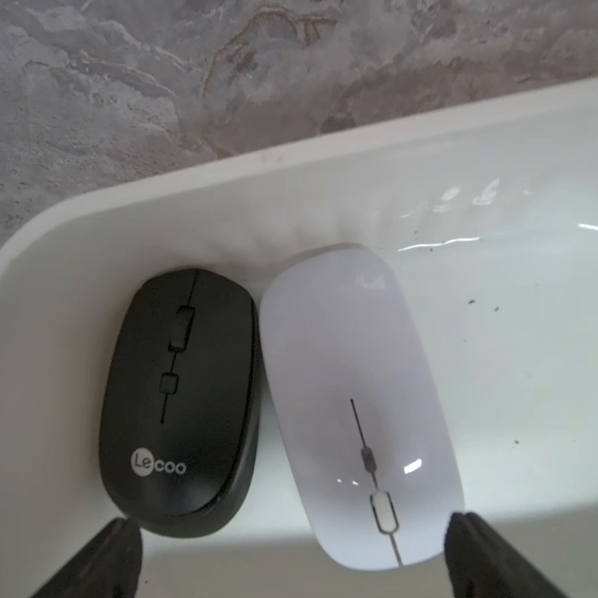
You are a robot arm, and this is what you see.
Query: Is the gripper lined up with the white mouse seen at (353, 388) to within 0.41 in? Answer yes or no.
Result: No
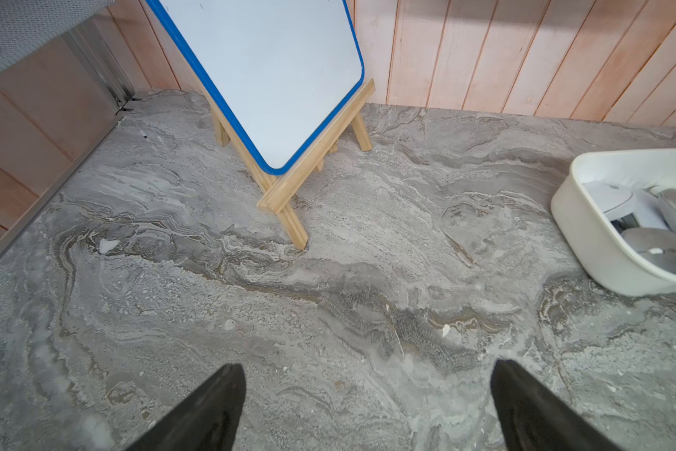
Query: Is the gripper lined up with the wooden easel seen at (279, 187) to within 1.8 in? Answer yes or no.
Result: No
